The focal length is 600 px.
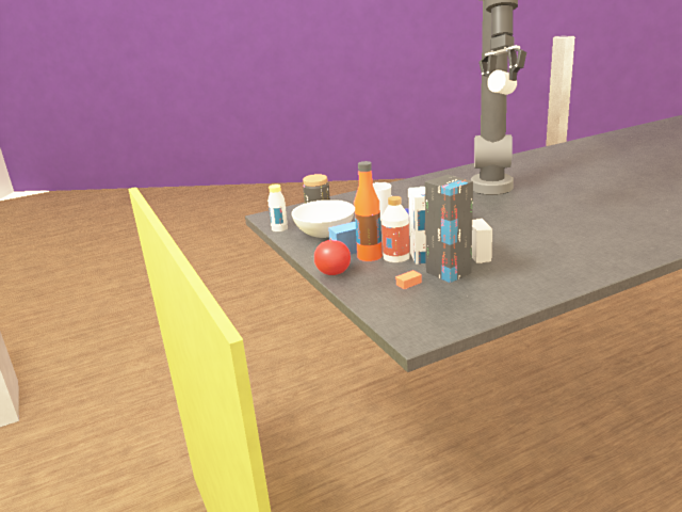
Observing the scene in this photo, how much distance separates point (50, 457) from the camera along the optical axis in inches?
85.89

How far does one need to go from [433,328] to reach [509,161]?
0.806m

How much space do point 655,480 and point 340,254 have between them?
4.358 ft

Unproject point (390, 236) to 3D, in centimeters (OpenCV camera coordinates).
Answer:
(11.4, -4.6, 139.1)

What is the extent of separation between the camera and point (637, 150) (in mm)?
2096

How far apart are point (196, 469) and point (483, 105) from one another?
1.406 m

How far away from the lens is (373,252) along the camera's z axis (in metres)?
1.422

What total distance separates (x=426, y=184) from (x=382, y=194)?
37.8 centimetres

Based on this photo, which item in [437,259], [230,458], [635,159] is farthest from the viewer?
[635,159]

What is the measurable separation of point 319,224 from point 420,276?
33.8 cm

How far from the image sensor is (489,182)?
178.6 centimetres

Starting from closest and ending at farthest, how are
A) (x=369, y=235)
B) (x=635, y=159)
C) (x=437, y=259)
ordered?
1. (x=437, y=259)
2. (x=369, y=235)
3. (x=635, y=159)

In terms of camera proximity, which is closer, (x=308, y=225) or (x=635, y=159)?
(x=308, y=225)

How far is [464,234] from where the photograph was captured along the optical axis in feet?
4.195

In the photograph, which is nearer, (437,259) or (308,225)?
(437,259)

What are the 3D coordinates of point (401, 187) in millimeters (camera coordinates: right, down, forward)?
(192, -219, 1921)

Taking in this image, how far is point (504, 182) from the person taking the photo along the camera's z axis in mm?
1778

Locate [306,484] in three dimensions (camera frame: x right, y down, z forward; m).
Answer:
(-0.113, 0.748, 1.971)

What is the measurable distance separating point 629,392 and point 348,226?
1.463 m

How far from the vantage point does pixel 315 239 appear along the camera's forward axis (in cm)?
157.7

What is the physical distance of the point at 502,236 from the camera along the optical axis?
59.36 inches

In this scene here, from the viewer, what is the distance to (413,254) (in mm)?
1407
